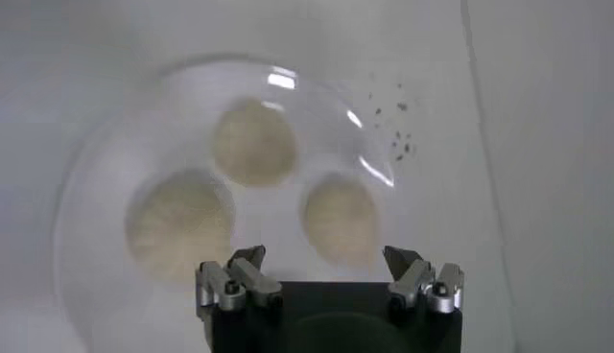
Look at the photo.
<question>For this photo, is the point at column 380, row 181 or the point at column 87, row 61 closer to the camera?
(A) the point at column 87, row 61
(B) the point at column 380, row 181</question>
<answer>A</answer>
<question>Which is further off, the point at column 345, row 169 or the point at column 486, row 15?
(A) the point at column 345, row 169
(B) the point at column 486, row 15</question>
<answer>B</answer>
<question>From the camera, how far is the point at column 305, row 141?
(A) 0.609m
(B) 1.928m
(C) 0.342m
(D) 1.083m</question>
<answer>C</answer>
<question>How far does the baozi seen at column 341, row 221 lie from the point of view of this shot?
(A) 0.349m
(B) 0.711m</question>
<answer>A</answer>
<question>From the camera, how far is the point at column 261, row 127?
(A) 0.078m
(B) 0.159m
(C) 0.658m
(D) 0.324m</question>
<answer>D</answer>
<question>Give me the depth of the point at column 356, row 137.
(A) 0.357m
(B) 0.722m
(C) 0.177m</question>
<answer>A</answer>
